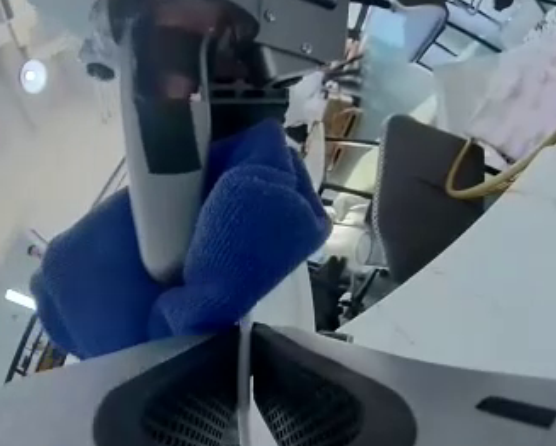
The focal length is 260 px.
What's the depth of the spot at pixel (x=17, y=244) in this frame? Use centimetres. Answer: 320.9 centimetres
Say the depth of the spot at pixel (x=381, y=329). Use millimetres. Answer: 541 millimetres
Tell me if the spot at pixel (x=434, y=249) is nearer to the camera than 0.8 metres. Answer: Yes
